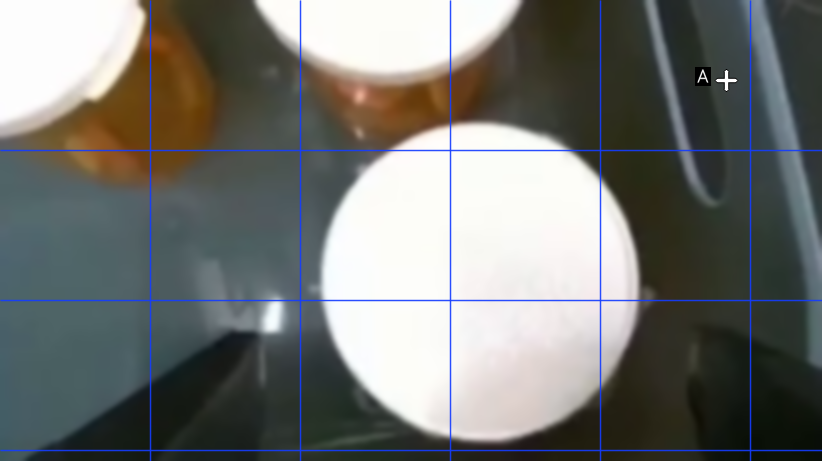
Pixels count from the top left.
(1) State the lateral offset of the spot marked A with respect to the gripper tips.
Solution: right by 2.9 cm
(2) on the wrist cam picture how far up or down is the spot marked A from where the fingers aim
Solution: up by 3.6 cm
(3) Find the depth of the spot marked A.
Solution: 10.7 cm
